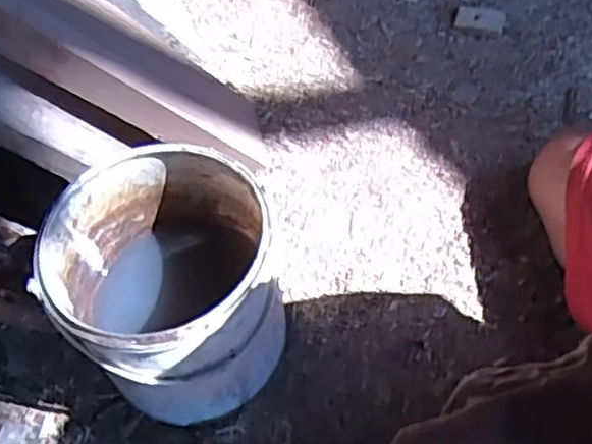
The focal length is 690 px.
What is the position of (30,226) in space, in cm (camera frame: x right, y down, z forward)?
(-27.1, 0.5, 70.7)

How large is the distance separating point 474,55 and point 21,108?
1.833ft

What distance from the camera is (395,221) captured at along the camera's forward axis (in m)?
0.755

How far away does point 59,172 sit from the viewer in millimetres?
599

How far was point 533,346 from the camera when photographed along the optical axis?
26.60 inches

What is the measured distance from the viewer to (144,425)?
648mm

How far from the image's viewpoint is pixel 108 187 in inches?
23.18

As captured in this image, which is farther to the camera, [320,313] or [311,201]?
[311,201]

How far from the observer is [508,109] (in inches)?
32.65

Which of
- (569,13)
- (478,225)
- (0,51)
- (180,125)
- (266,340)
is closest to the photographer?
(0,51)

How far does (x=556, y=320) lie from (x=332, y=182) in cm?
27.2

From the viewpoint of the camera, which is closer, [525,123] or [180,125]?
[180,125]

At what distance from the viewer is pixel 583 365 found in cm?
40.2

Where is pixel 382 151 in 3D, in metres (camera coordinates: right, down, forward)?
(0.099, -0.081, 0.796)

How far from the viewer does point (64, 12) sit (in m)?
0.555

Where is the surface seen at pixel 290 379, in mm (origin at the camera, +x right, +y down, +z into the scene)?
(-5, 149, 662)

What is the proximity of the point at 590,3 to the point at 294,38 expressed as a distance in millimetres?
401

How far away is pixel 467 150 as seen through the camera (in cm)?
80.3

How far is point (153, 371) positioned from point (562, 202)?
1.374ft

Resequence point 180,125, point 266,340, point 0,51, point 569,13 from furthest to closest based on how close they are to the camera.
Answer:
point 569,13, point 180,125, point 266,340, point 0,51

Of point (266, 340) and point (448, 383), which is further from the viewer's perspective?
point (448, 383)

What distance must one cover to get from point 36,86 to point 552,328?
0.532 meters

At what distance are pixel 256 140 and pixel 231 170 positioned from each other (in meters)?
0.206
